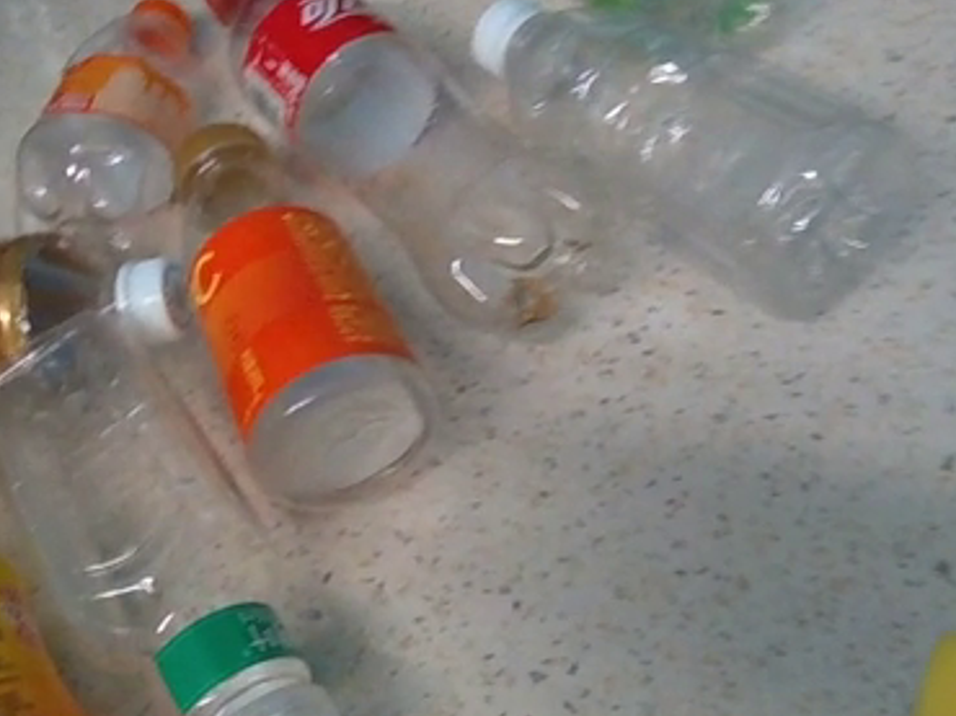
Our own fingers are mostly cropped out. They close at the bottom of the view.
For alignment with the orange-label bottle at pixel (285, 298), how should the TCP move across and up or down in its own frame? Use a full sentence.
In the gripper's frame, pointing the fingers straight at the orange-label bottle at pixel (285, 298) calls for a shift of 35 millimeters left and 58 millimeters down.
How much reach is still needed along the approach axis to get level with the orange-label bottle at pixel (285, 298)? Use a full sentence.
The forward distance from the fingertips along the gripper's pointing direction to the orange-label bottle at pixel (285, 298) is 204 millimeters.
